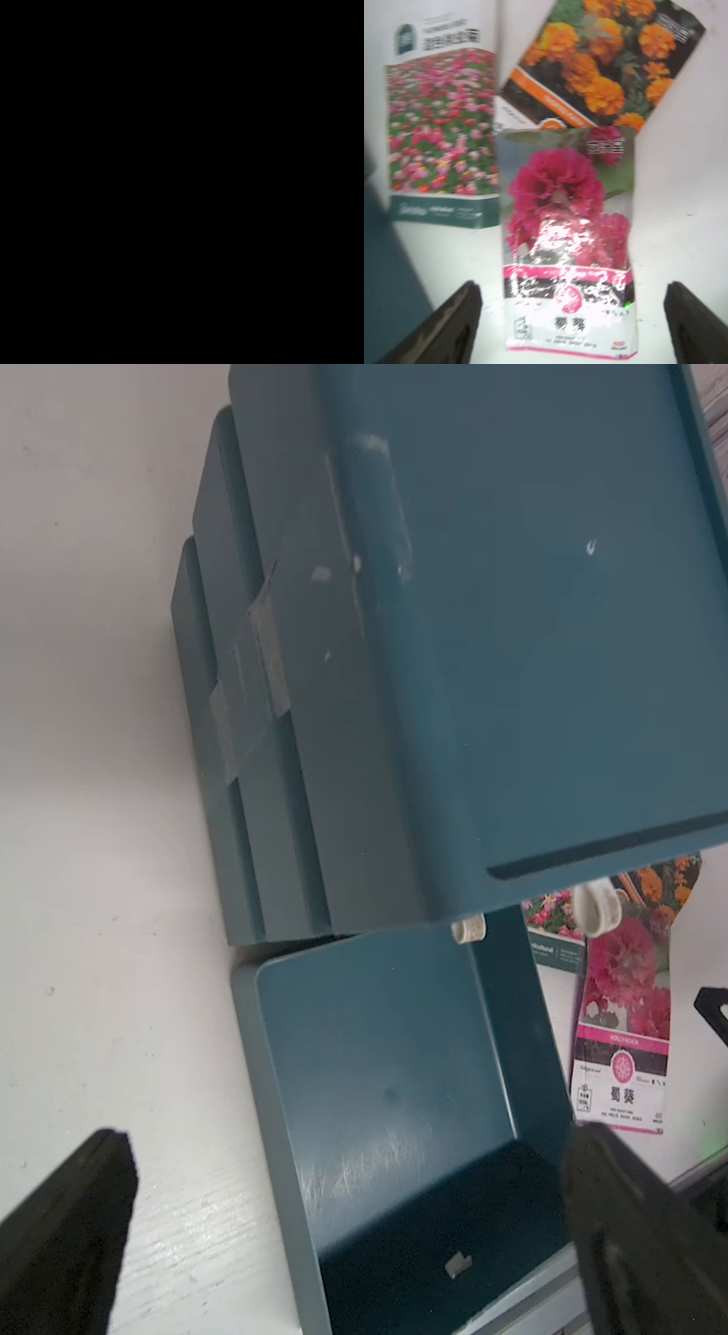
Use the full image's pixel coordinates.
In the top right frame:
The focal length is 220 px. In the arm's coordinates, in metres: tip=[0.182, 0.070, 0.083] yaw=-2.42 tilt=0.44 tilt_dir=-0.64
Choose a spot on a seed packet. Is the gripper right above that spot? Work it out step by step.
Seed packet: at (568, 229)
Going straight down, the gripper lands at: (576, 235)
Offset right in the image ≈ -0.007 m
Offset up in the image ≈ 0.004 m
Image right, in the arm's axes = (cos(yaw), sin(yaw)) = (cos(-2.42), sin(-2.42)) = (-0.751, -0.661)
Image up, in the arm's axes = (-sin(yaw), cos(yaw)) = (0.661, -0.751)
Move = offset right * image right + offset up * image up = -0.007 * (-0.751, -0.661) + 0.004 * (0.661, -0.751) = (0.008, 0.002) m
Goal = tip + move = (0.182, 0.070) + (0.008, 0.002) = (0.190, 0.072) m
Distance to move = sqrt(0.008^2 + 0.002^2) = 0.008 m
Lined up (within 0.02 m)? 0.008 < 0.02, so yes
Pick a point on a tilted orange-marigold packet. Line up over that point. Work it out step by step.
Tilted orange-marigold packet: at (605, 57)
Going straight down, the gripper lands at: (576, 235)
Offset right in the image ≈ 0.021 m
Offset up in the image ≈ 0.130 m
Image right, in the arm's axes = (cos(yaw), sin(yaw)) = (cos(-2.42), sin(-2.42)) = (-0.751, -0.661)
Image up, in the arm's axes = (-sin(yaw), cos(yaw)) = (0.661, -0.751)
Move = offset right * image right + offset up * image up = 0.021 * (-0.751, -0.661) + 0.130 * (0.661, -0.751) = (0.070, -0.112) m
Goal = tip + move = (0.182, 0.070) + (0.070, -0.112) = (0.252, -0.042) m
Distance to move = sqrt(0.070^2 + (-0.112)^2) = 0.132 m
Lined up already (within 0.02 m)? 0.132 >= 0.02, so no
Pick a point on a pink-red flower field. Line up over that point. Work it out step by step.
Pink-red flower field: at (442, 123)
Going straight down, the gripper lands at: (576, 235)
Offset right in the image ≈ -0.109 m
Offset up in the image ≈ 0.083 m
Image right, in the arm's axes = (cos(yaw), sin(yaw)) = (cos(-2.42), sin(-2.42)) = (-0.751, -0.661)
Image up, in the arm's axes = (-sin(yaw), cos(yaw)) = (0.661, -0.751)
Move = offset right * image right + offset up * image up = -0.109 * (-0.751, -0.661) + 0.083 * (0.661, -0.751) = (0.137, 0.010) m
Goal = tip + move = (0.182, 0.070) + (0.137, 0.010) = (0.319, 0.080) m
Distance to move = sqrt(0.137^2 + 0.010^2) = 0.137 m
Lined up already (within 0.02 m)? 0.137 >= 0.02, so no
